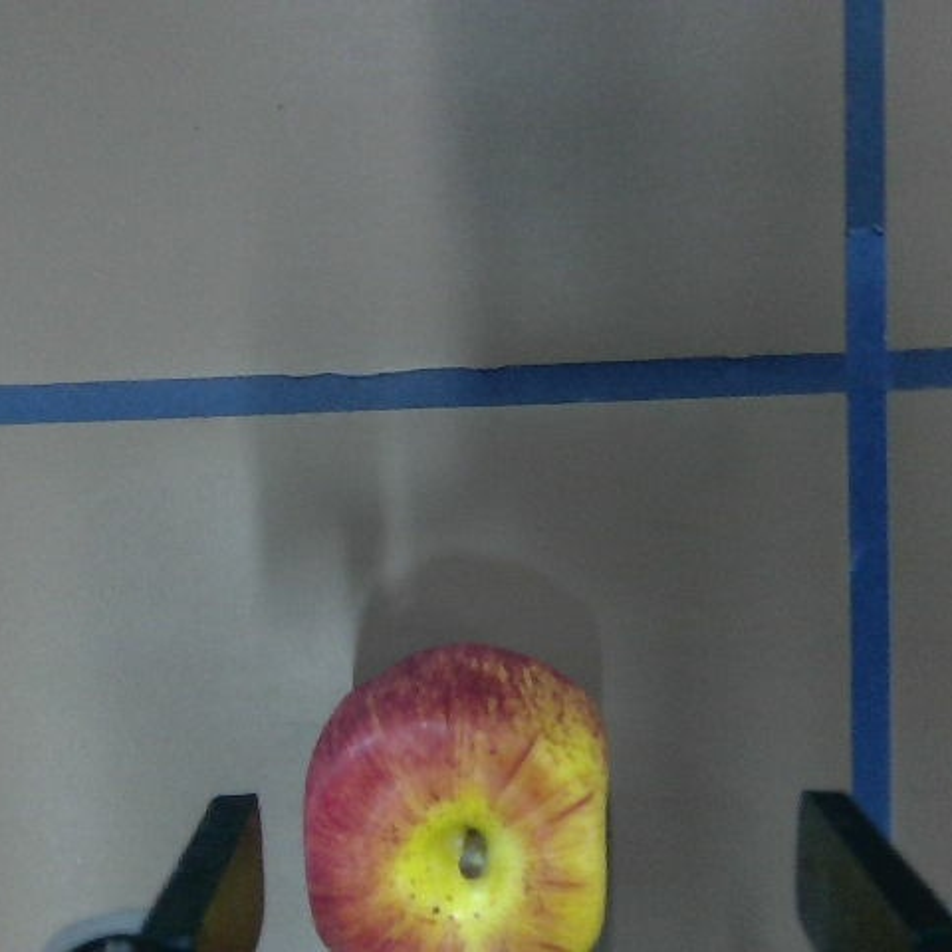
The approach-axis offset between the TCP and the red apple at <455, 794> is 1.8 cm.
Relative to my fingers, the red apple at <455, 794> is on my left.
